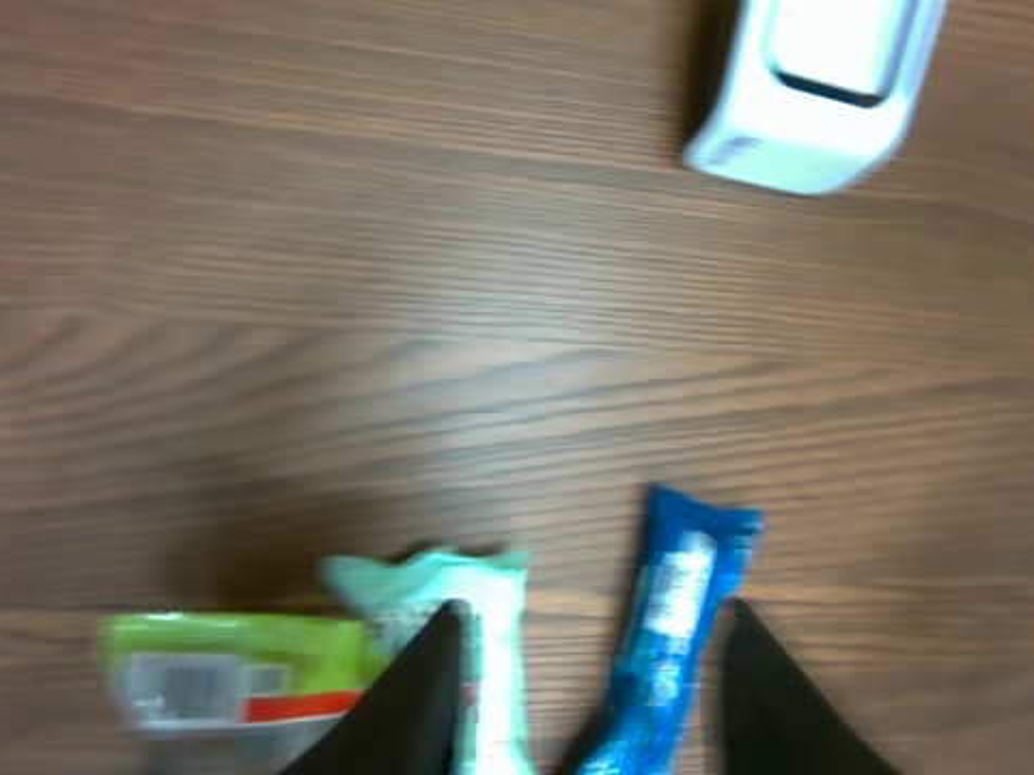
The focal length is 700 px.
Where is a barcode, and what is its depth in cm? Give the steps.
Location: (184, 685)
Opposite edges: (185, 655), (185, 724)
Apparent size = 724 - 655 = 69 px
Physical size: about 2.3 cm
Depth = focal length * physical size / apparent size = 700 * 2.3 / 69 = 23.3 cm
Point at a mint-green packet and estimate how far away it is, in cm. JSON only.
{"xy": [395, 593], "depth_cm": 29.1}
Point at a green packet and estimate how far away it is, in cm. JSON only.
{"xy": [238, 685], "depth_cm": 24.3}
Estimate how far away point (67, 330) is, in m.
0.29
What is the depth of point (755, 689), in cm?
6.8
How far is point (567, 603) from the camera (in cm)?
34.5
